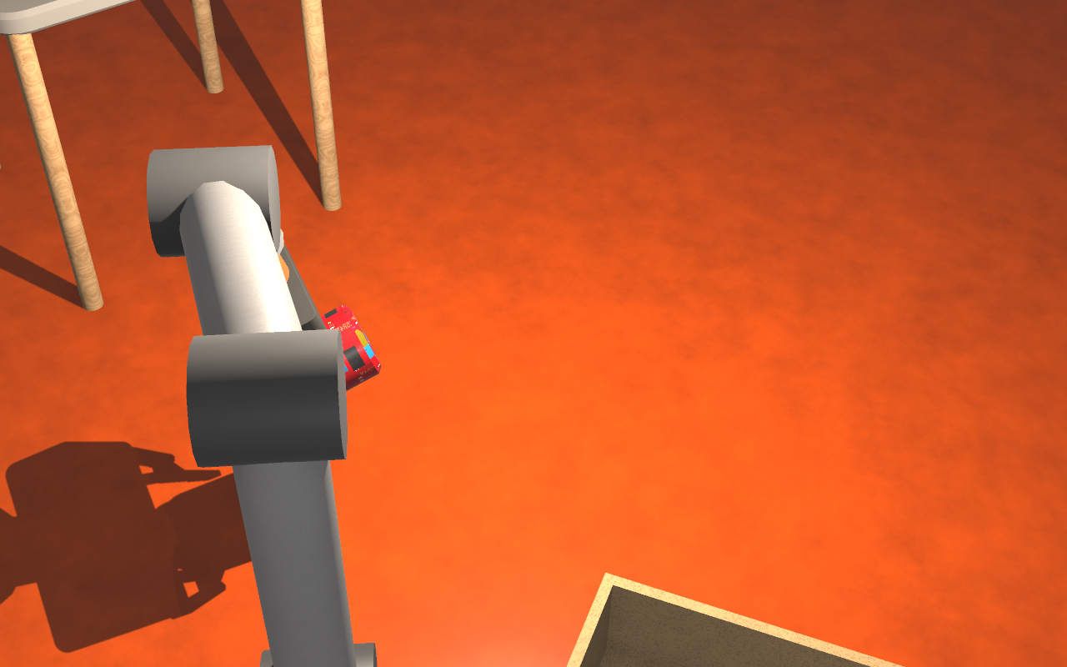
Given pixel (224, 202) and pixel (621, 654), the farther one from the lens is pixel (621, 654).
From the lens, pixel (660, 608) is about 4.6 feet away.
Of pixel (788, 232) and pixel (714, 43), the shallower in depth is pixel (788, 232).
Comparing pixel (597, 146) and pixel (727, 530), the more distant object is pixel (597, 146).
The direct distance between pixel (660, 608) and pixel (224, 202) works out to 2.0 feet.
